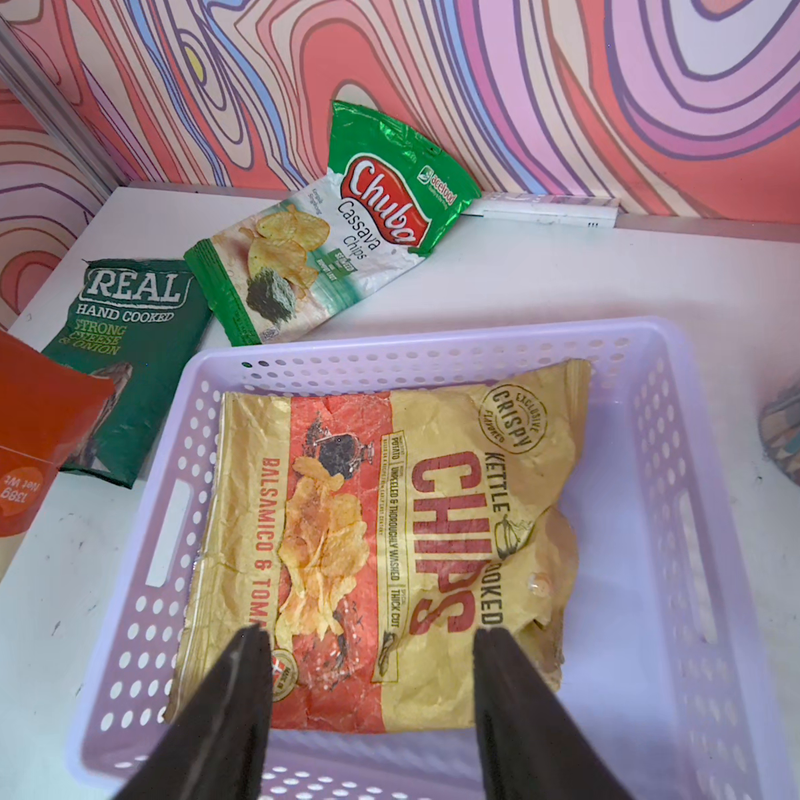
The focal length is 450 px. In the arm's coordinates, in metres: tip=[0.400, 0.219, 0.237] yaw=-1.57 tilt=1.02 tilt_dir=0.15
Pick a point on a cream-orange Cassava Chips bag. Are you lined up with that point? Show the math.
Cream-orange Cassava Chips bag: at (390, 535)
Going straight down, the gripper lands at: (460, 674)
Offset right in the picture ≈ -0.043 m
Offset up in the picture ≈ 0.077 m
Picture right, in the arm's axes = (cos(yaw), sin(yaw)) = (cos(-1.57), sin(-1.57)) = (0.001, -1.000)
Picture up, in the arm's axes = (-sin(yaw), cos(yaw)) = (1.000, 0.001)
Move = offset right × picture right + offset up × picture up = -0.043 × (0.001, -1.000) + 0.077 × (1.000, 0.001) = (0.077, 0.043) m
Goal = tip + move = (0.400, 0.219) + (0.077, 0.043) = (0.477, 0.262) m
Distance to move = √(0.077² + 0.043²) = 0.088 m
Lined up (within 0.02 m)? 0.088 ≥ 0.02, so no
